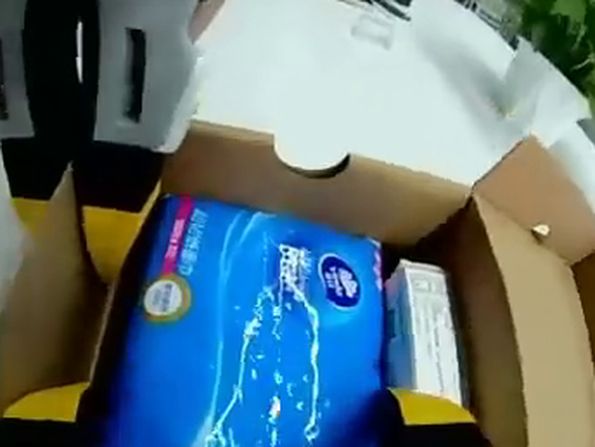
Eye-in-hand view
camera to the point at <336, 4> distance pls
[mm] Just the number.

559

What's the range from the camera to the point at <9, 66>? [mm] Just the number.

73

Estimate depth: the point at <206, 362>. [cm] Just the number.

10.4

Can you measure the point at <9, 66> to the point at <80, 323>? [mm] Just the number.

97

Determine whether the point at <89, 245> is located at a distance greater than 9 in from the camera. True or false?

false

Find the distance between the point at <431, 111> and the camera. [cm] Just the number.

40.5

